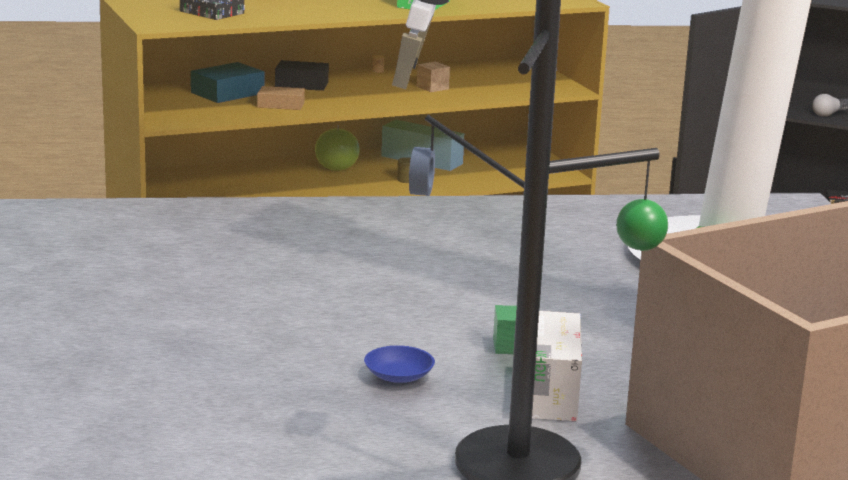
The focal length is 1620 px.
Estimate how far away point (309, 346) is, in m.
1.943
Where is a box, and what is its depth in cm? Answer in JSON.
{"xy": [558, 367], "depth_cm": 176.5}
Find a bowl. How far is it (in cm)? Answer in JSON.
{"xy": [399, 363], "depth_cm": 189.8}
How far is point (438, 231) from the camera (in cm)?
231.9
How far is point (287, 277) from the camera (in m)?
2.139
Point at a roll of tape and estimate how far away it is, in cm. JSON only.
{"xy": [421, 171], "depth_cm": 164.3}
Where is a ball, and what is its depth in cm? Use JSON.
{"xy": [642, 224], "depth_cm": 161.3}
